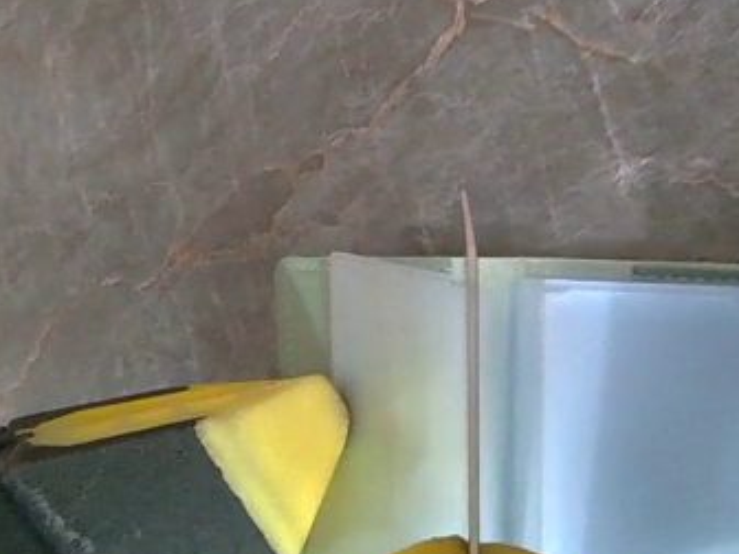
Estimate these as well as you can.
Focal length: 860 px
[INFO] the point at (445, 242) observed depth: 7.2 inches
[INFO] the point at (678, 306) observed depth: 5.3 inches
[INFO] the point at (181, 524) observed depth: 6.6 inches
[INFO] the point at (62, 128) observed depth: 12.3 inches
